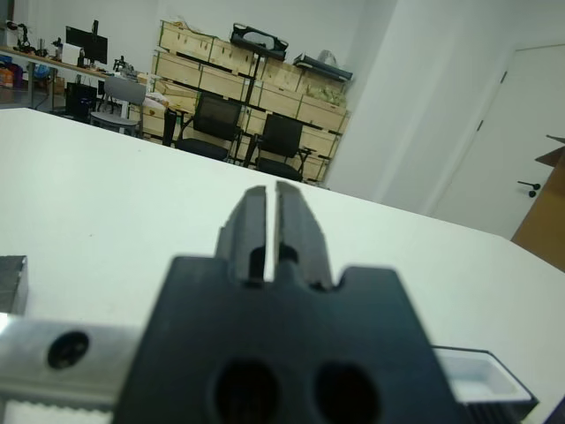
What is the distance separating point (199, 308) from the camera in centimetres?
5.1

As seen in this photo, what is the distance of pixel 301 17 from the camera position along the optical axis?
2.901 meters

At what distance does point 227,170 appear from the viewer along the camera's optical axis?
0.632 meters

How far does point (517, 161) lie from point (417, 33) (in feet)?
4.445

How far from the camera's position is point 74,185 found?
0.342 m

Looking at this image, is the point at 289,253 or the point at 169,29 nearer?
the point at 289,253

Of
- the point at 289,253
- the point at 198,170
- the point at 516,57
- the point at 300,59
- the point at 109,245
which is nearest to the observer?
the point at 289,253

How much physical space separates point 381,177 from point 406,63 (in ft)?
3.464

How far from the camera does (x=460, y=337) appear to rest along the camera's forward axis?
0.268 m

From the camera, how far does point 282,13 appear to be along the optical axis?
2.905 meters

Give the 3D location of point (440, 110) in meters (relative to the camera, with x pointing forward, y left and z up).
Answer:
(2.335, -1.566, 0.921)

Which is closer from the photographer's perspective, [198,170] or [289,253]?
[289,253]

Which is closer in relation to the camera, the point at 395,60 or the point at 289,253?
the point at 289,253

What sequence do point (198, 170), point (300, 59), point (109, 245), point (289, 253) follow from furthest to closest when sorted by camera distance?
1. point (300, 59)
2. point (198, 170)
3. point (109, 245)
4. point (289, 253)

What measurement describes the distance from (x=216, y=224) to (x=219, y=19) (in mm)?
3403

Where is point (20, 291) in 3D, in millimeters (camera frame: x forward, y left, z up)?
(161, 156, -49)

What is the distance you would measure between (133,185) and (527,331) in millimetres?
567

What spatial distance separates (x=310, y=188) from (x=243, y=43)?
8.894 ft

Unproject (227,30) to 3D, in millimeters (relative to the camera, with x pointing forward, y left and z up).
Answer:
(2936, 448, 2065)

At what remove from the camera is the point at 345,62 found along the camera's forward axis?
3.038 m

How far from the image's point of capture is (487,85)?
2199mm

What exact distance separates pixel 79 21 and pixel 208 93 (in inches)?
86.89

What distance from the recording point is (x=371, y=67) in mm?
2446
